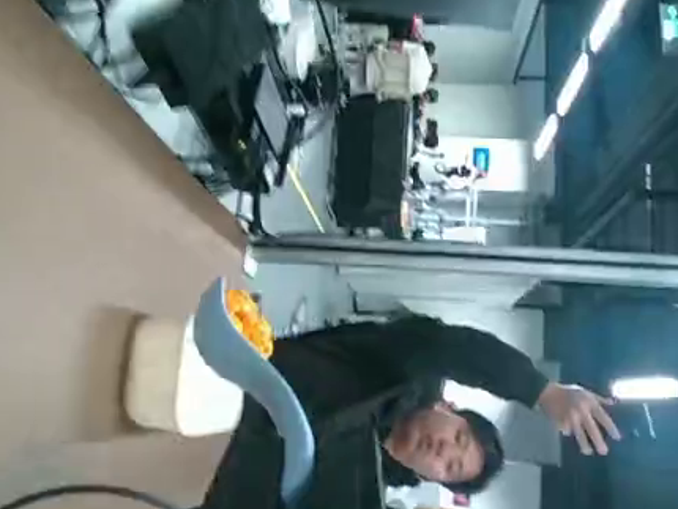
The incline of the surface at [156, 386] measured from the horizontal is 82 deg.
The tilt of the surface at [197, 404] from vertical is 88 deg.
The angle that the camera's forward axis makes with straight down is 82 deg.
